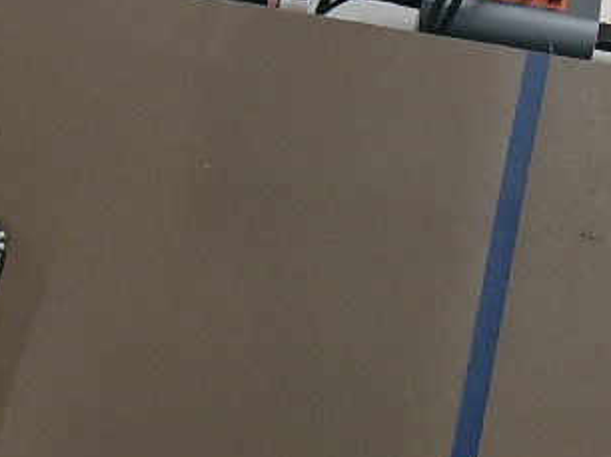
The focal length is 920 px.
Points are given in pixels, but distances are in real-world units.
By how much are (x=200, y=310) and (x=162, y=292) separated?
0.02 meters

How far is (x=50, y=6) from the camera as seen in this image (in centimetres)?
42.4

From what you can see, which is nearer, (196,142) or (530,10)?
(196,142)

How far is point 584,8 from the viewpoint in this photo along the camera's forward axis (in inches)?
18.62

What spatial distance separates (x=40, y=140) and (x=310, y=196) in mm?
116

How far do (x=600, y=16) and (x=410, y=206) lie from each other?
17.7 cm

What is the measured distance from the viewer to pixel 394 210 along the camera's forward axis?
37.8cm

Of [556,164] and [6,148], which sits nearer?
[556,164]

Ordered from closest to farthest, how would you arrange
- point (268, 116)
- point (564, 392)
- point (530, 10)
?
1. point (564, 392)
2. point (268, 116)
3. point (530, 10)

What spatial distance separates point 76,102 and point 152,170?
46 mm

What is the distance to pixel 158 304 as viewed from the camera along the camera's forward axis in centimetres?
37.8

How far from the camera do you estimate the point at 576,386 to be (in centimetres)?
34.8

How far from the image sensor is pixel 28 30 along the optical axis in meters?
0.42

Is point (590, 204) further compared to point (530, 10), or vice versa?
point (530, 10)

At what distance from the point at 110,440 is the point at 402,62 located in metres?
0.19

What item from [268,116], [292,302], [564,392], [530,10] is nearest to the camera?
[564,392]

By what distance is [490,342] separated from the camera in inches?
14.06

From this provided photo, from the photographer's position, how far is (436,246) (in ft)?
1.22

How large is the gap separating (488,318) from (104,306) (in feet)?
0.50

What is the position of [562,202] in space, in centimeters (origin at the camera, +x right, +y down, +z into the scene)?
(10.5, -1.1, 37.1)

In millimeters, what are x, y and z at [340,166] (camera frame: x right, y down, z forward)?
(15, -26, 387)

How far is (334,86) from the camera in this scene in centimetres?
39.8

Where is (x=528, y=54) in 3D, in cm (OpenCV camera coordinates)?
(9.5, -7.5, 39.2)
